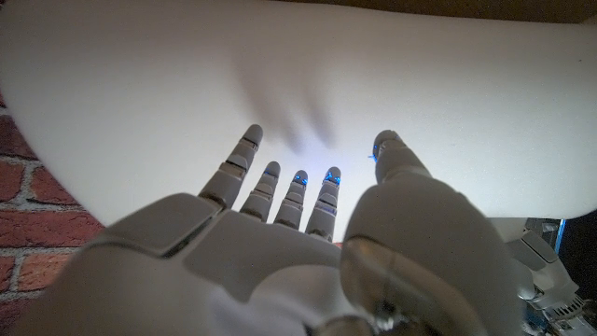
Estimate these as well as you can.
What's the z-distance of point (60, 223) from the camera? Report lengths in centimeters. No need to be exact. Digits only.
Answer: 35
